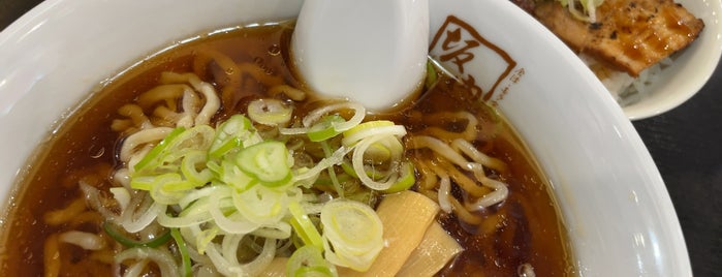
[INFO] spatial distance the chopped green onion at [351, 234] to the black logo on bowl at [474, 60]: 8 centimeters.
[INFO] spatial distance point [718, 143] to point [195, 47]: 22 centimeters.
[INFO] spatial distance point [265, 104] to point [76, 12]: 6 centimeters.
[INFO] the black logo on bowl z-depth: 32 centimeters.
